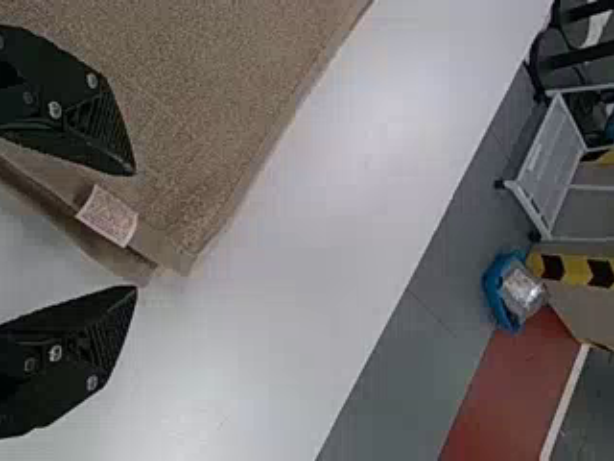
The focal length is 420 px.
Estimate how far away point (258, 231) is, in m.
0.269
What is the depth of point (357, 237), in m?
0.313
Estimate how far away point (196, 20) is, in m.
0.237
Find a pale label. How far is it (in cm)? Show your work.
Location: (108, 214)
Opposite edges: (85, 201), (132, 231)
Span in pixels = √((132 − 85)² + (231 − 201)²) = 56 px
True span ≈ 2.6 cm
Depth = focal length × true span ÷ span in pixels = 420 × 2.6 ÷ 56 = 19.5 cm
